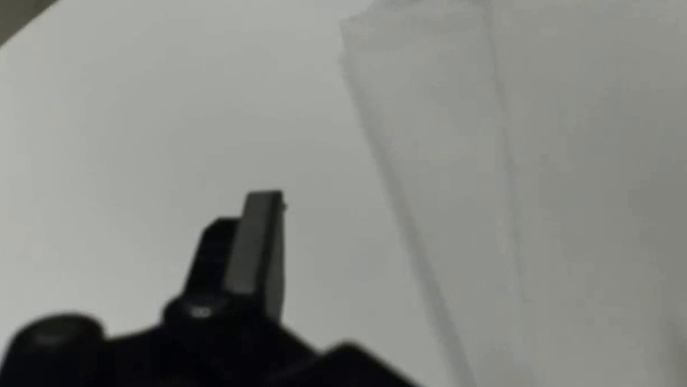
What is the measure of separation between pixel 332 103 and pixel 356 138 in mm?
16

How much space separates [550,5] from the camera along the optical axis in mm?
257

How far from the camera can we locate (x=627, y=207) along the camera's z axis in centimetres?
24.4

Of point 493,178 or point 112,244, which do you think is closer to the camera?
point 493,178

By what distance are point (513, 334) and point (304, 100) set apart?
107 millimetres

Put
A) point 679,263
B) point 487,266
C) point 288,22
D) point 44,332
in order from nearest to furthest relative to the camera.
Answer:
point 44,332, point 679,263, point 487,266, point 288,22

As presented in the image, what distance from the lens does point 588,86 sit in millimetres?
251

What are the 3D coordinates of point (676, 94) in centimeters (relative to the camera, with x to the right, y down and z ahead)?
(9.7, -2.9, 24.0)

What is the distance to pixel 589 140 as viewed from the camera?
0.25 m

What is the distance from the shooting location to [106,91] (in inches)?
12.93

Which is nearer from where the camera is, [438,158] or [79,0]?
[438,158]

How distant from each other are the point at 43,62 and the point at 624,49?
231mm

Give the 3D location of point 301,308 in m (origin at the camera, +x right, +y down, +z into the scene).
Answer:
(-0.014, 0.039, 0.286)

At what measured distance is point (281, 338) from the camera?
0.11 m

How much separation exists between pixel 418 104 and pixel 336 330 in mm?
80

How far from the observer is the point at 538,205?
0.838ft

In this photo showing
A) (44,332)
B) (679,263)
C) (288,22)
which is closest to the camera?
(44,332)

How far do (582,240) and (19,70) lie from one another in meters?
0.24

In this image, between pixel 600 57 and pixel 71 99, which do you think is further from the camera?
pixel 71 99

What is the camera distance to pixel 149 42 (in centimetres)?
32.1

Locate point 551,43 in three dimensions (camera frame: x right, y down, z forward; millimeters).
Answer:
(65, -47, 256)

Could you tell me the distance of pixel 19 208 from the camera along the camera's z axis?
342mm

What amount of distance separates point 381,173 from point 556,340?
0.08 meters
